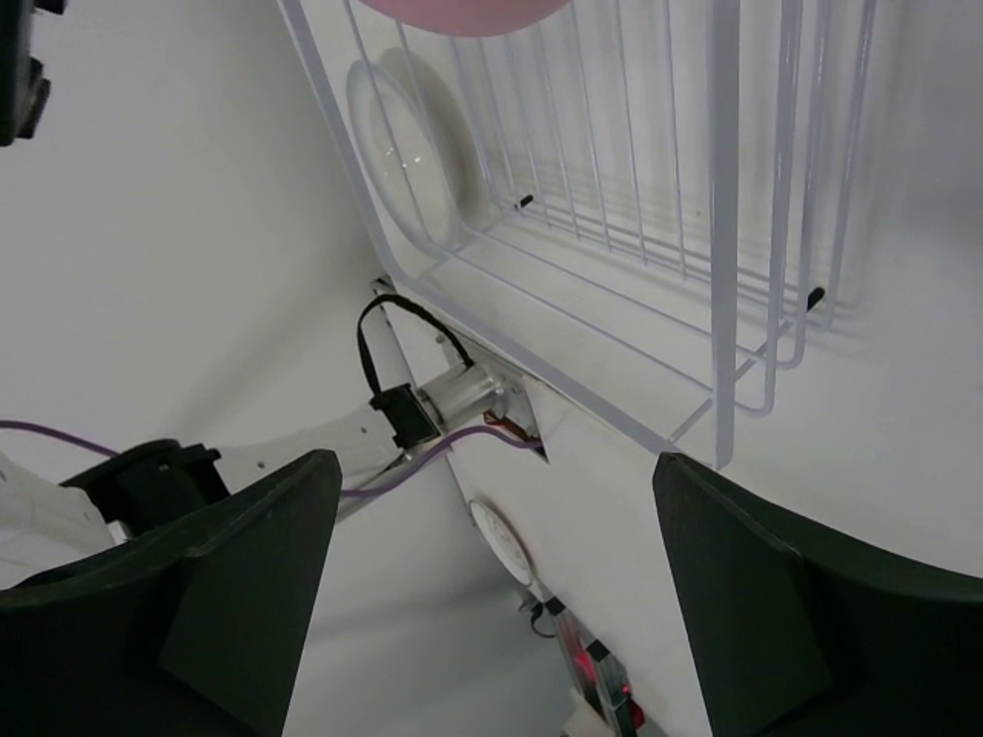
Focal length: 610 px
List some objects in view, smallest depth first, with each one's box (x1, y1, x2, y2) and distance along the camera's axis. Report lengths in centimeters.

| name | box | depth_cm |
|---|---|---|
| white wire dish rack | [284, 0, 889, 468] | 34.5 |
| white plate | [347, 60, 461, 255] | 57.9 |
| white plate | [468, 501, 535, 587] | 110.7 |

